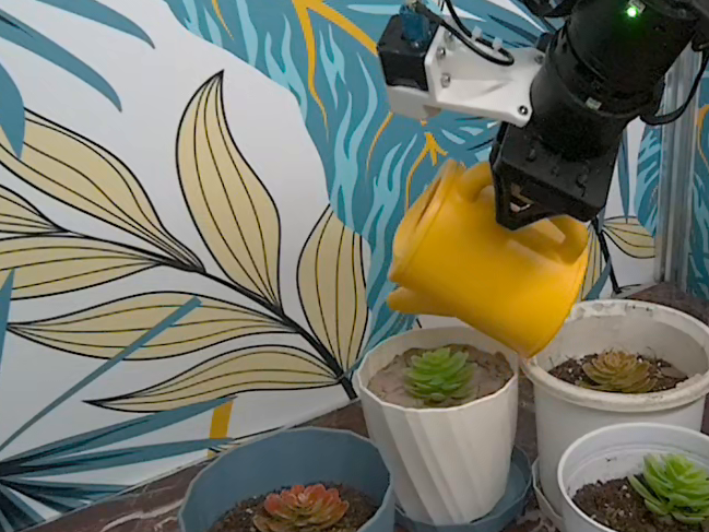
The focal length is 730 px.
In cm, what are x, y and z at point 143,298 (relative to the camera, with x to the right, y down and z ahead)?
(-18.6, 3.0, 72.8)

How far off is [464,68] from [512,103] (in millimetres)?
36

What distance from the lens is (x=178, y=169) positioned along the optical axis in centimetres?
71.6

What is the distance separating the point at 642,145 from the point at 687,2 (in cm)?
72.9

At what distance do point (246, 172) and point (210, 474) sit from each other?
308 millimetres

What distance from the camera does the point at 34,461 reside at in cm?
72.0

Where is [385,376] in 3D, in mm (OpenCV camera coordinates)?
(32, 92, 649)

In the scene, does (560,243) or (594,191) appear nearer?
(594,191)

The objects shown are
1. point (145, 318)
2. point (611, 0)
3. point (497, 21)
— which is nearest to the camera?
point (611, 0)

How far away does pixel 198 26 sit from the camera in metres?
0.693

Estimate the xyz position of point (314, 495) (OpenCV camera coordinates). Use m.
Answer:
(-0.023, 0.147, 0.510)

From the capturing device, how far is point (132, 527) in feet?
2.237

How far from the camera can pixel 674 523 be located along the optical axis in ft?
1.495

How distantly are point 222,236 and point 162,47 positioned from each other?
0.168 meters

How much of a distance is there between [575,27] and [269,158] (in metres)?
0.442

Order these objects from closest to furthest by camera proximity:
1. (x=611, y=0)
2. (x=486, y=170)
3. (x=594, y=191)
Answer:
(x=611, y=0) → (x=594, y=191) → (x=486, y=170)

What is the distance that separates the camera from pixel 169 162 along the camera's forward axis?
0.710m

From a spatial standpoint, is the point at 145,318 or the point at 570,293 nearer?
the point at 570,293

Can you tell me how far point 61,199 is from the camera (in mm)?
678

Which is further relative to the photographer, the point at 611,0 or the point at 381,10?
the point at 381,10

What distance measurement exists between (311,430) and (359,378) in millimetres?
82

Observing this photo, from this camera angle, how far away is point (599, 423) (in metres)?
0.525

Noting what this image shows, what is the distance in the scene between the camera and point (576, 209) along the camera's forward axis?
39.5cm
